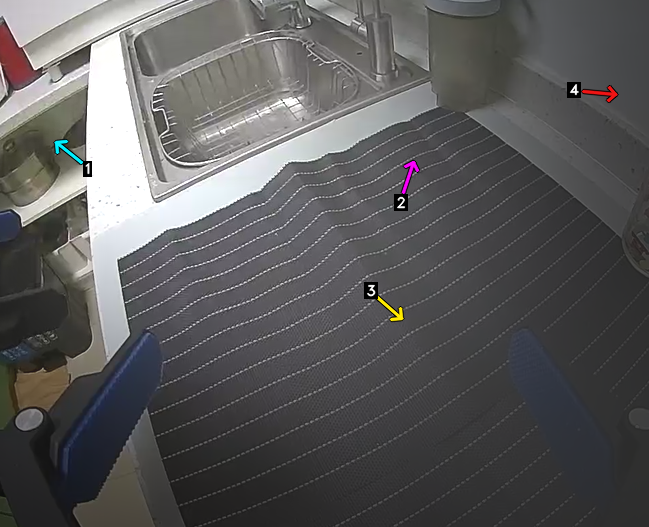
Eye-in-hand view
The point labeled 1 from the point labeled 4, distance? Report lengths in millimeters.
1650
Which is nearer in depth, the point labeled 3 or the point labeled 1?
point labeled 3
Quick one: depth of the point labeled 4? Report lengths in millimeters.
327
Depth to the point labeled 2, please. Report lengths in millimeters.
425
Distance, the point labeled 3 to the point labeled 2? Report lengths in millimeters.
183
